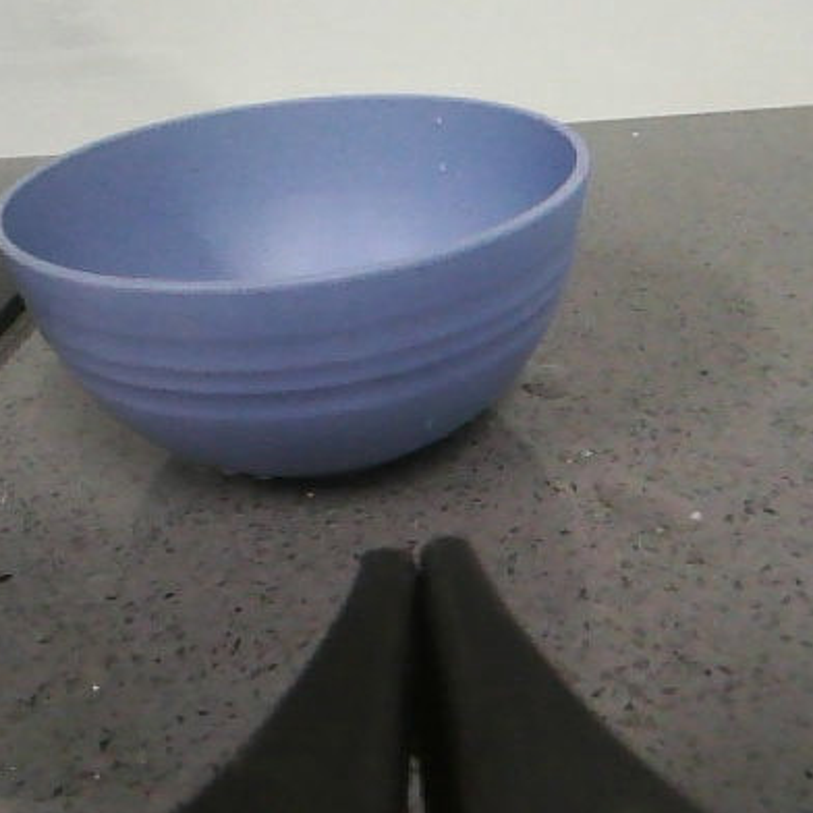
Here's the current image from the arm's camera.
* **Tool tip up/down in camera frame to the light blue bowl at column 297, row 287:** up
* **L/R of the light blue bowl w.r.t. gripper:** left
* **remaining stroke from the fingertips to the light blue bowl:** 9.0 centimetres
